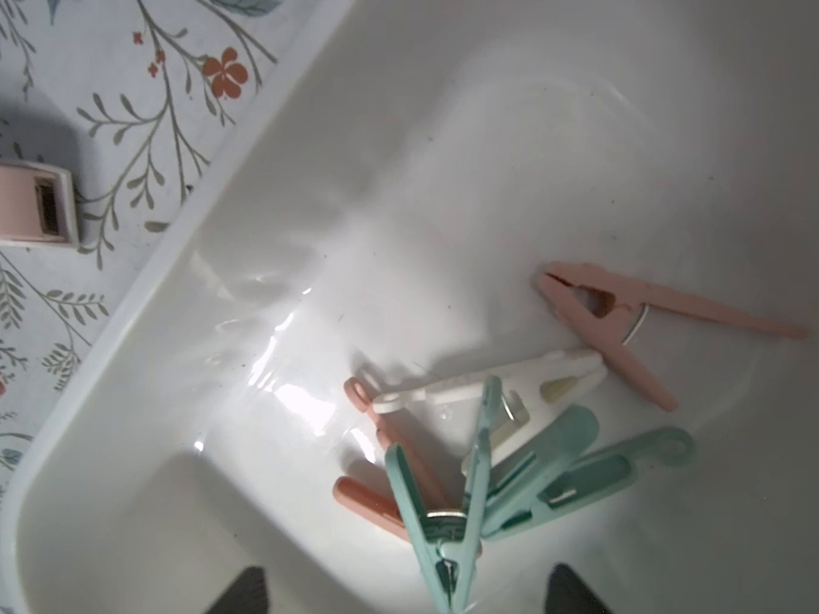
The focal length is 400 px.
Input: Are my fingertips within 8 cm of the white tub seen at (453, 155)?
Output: Nope.
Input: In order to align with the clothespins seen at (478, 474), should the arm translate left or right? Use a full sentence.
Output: Horizontally, the clothespins seen at (478, 474) are offset from the gripper to the right.
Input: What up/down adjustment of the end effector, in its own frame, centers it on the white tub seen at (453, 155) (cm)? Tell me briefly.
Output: You'd move 8.4 cm up.
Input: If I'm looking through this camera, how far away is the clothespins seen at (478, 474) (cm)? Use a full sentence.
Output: Relative to the camera, the clothespins seen at (478, 474) sit at a depth of 13.1 cm.
